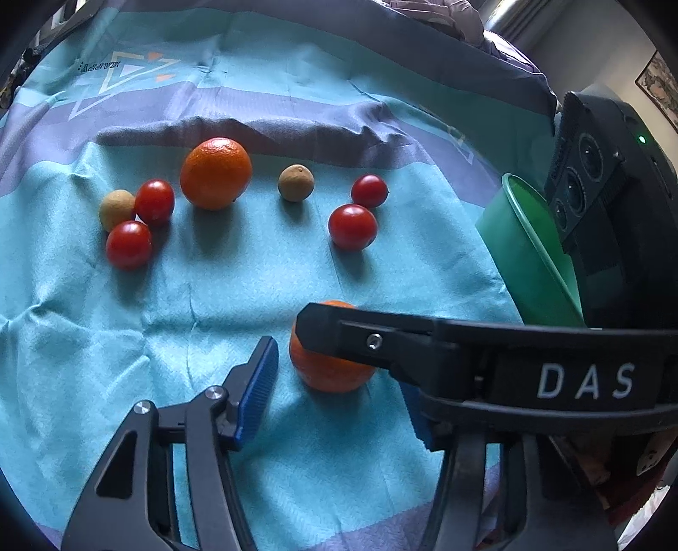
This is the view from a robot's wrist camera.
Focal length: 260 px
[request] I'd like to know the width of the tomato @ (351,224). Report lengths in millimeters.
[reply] 32 millimetres.
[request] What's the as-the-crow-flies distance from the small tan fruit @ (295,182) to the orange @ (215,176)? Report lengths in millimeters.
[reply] 57 millimetres.
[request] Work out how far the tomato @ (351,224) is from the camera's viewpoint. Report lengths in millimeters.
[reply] 159 millimetres.
